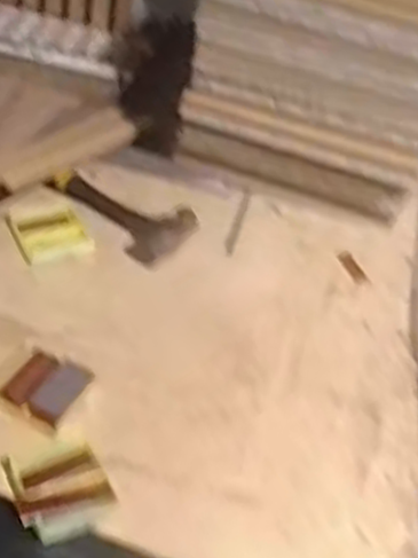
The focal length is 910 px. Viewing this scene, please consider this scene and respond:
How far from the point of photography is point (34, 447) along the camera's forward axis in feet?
2.271

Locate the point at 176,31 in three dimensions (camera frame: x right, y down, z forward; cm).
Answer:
(-3.7, -29.8, 107.4)

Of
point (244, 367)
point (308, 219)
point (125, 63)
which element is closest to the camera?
point (244, 367)

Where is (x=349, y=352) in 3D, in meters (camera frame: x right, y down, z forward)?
(0.120, 0.061, 0.824)

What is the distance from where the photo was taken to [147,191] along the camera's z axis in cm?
93.3

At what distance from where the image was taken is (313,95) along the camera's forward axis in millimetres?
848

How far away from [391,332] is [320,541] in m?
0.222

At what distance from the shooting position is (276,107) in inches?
33.86

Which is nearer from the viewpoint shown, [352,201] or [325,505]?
[325,505]

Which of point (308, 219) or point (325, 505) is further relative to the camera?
point (308, 219)

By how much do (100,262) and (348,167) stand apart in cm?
25.5

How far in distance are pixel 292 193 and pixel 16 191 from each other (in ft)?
0.933

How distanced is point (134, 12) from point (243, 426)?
60.2 centimetres

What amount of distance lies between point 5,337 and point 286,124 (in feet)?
1.091

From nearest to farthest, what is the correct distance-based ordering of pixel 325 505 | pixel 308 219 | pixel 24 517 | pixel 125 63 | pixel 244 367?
pixel 24 517, pixel 325 505, pixel 244 367, pixel 308 219, pixel 125 63

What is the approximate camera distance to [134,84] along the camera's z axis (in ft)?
3.503

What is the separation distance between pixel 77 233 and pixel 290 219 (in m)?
0.219

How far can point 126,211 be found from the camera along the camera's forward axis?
0.890 meters

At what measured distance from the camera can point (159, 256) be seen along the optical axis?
34.19 inches

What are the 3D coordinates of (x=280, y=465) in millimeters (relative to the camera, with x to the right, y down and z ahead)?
(52, 140, 735)

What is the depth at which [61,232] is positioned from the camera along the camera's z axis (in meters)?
0.855

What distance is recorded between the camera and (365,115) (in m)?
0.851
